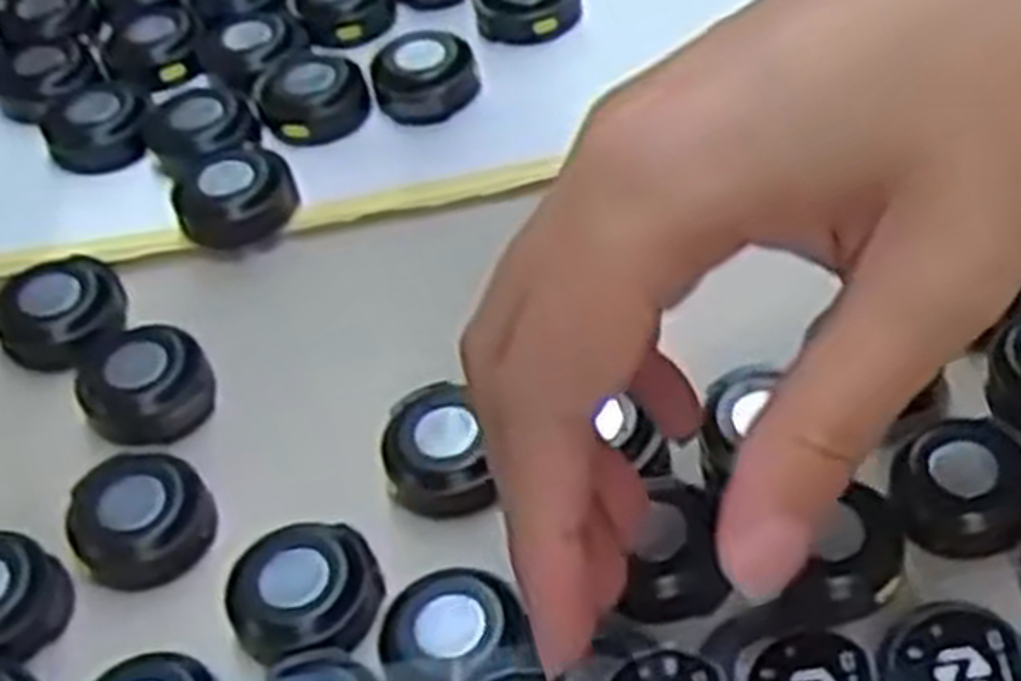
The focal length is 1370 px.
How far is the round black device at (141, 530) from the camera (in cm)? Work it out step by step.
Opposite edges: (65, 522), (217, 522)
True span: about 3.3 cm
Span in pixels = 217 - 65 = 152 px
Depth = focal length * true span / span in pixels = 1370 * 3.3 / 152 = 29.7 cm
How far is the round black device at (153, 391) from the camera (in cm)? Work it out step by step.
Opposite edges: (74, 384), (215, 384)
True span: about 3.3 cm
Span in pixels = 215 - 74 = 141 px
Depth = focal length * true span / span in pixels = 1370 * 3.3 / 141 = 32.1 cm
